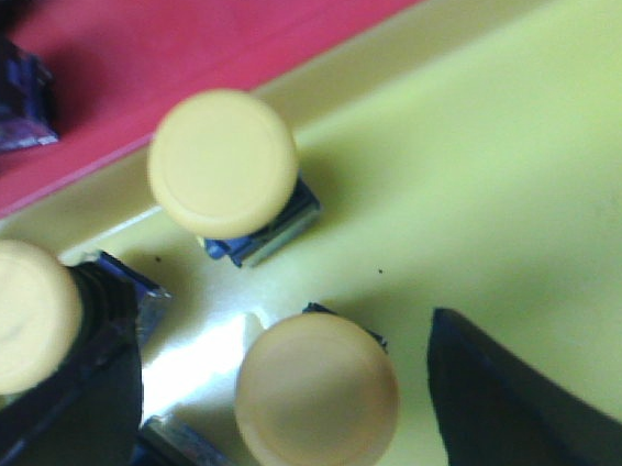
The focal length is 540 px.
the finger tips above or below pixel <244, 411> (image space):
above
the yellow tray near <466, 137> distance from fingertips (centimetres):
13.0
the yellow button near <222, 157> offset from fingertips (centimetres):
1.8 to the left, 3.5 up and 3.5 forward
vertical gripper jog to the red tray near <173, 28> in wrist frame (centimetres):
6.2 up
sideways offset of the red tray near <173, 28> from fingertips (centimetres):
5.0 to the left
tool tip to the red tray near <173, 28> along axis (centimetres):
14.3
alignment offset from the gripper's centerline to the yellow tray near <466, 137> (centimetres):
6.8 to the right and 2.3 up
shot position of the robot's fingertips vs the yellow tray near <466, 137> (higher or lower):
lower
